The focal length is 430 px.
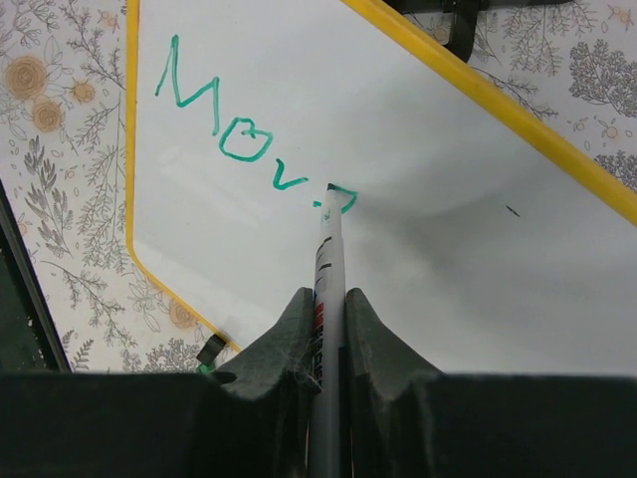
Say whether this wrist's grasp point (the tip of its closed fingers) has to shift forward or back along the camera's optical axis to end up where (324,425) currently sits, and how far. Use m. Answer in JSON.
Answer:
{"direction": "back", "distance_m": 0.057}

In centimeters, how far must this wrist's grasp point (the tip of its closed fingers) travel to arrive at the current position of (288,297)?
11.2

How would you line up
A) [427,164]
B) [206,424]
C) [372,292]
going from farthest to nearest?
[372,292], [427,164], [206,424]

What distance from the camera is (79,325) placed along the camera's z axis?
1.258 feet

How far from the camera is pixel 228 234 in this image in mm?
251

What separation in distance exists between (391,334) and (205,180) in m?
0.162

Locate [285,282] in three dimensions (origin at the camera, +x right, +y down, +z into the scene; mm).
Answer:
(-19, 25, 250)

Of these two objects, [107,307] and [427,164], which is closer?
[427,164]

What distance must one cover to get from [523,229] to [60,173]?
390 mm

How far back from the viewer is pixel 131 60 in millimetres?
205

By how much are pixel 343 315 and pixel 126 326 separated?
0.314 m

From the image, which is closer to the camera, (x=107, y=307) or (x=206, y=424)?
(x=206, y=424)

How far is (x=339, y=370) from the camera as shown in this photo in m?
0.105

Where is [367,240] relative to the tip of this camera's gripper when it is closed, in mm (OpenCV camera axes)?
(18, -19, 43)

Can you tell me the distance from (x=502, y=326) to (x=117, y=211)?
333mm

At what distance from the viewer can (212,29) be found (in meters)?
0.168

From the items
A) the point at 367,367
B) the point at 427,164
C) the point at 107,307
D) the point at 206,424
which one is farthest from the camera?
the point at 107,307

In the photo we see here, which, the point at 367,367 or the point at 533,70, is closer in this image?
the point at 367,367

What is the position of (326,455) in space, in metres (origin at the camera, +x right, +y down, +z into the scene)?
(0.002, 0.043, 0.086)

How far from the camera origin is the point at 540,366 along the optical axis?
0.181 meters

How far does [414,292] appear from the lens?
197 mm

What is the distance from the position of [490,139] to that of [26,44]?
1.430 ft

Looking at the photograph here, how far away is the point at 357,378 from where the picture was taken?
7.4 centimetres

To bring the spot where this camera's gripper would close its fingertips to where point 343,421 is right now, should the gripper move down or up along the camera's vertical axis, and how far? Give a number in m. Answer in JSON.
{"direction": "down", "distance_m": 0.021}

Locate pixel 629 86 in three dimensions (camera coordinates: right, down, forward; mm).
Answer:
(257, -126, 345)

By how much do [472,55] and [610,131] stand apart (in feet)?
0.428

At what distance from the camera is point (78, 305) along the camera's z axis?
1.259 ft
